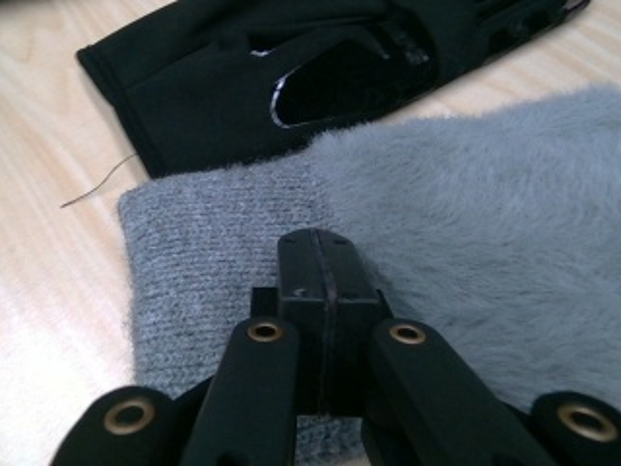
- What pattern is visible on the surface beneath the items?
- A pale wood grain
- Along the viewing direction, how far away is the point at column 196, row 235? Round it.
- 11 cm.
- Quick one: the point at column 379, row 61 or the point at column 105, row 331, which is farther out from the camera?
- The point at column 379, row 61.
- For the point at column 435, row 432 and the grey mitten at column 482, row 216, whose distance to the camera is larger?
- The grey mitten at column 482, row 216.
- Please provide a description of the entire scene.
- A fuzzy grey item with a ribbed knit cuff, resembling a mitten, lies on a light wood-grain surface. Behind it rests a black glove-like fabric item with a curved white marking. A black gripper with brass-coloured fasteners extends into view from the bottom of the image.
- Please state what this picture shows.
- The picture shows a black gripper positioned over a fuzzy grey item with a ribbed knit cuff, beside a black glove-like item on a light wooden surface.
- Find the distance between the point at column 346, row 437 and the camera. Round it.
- 9 cm.
